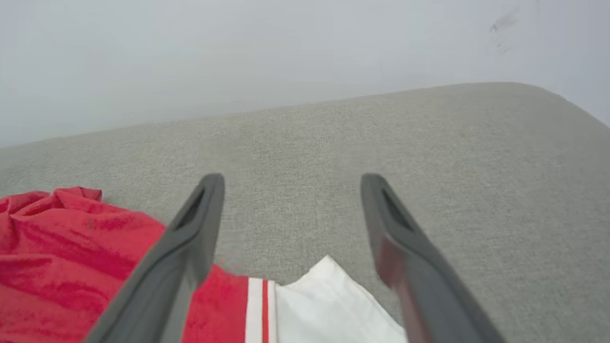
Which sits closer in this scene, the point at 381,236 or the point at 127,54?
the point at 381,236

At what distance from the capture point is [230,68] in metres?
0.60

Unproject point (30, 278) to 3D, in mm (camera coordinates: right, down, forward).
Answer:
(-195, 76, 231)

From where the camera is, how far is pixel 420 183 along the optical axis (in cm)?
30.5

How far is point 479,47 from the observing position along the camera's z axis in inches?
23.66

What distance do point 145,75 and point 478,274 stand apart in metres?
0.60

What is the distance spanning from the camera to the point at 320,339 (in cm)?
20.5

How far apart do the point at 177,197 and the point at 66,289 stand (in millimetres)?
118

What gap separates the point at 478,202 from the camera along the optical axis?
0.937 ft

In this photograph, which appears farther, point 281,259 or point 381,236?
point 281,259

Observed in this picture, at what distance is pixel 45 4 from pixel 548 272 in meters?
0.74

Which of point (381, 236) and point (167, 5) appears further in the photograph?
point (167, 5)

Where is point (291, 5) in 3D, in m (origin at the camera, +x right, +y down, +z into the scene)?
(-0.021, -0.269, 0.547)

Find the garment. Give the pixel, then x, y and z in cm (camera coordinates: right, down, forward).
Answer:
[332, 337], at (1.6, 9.8, 20.6)

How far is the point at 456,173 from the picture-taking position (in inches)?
12.33

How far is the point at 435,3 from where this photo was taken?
21.84 inches

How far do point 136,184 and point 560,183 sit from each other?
392mm

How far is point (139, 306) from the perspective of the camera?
0.212ft
